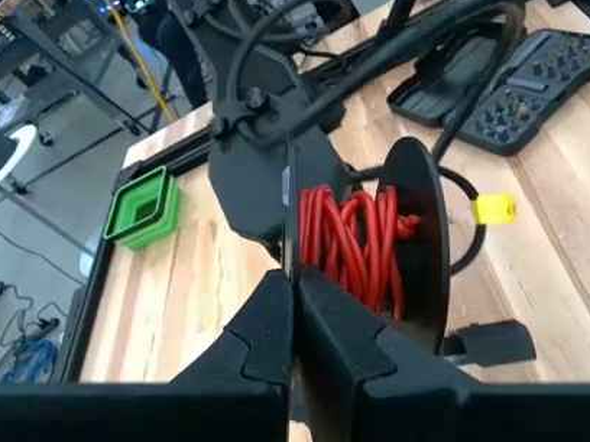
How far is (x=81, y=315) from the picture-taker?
2.274 feet

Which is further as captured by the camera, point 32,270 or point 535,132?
point 32,270

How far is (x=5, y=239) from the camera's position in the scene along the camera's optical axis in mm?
3179

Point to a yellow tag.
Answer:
(492,207)

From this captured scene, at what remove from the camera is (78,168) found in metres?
3.313

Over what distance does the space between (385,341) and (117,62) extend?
13.090 feet

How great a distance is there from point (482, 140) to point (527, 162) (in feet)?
0.159

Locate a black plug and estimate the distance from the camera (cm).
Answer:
(492,337), 24.9 cm

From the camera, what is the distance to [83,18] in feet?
10.537

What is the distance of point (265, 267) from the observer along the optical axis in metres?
0.579

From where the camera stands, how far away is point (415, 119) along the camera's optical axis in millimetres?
586

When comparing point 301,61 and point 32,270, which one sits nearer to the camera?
point 301,61

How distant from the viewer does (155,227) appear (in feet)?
2.327

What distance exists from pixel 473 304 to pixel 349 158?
0.263 m

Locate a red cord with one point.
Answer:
(355, 247)

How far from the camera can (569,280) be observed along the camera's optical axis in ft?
1.307

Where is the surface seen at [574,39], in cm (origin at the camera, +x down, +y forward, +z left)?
(-19.5, 52.3, -29.8)

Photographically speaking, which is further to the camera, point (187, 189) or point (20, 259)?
point (20, 259)

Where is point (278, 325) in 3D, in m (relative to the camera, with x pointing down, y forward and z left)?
(0.017, 0.075, 0.003)

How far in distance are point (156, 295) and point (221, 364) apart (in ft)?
2.063
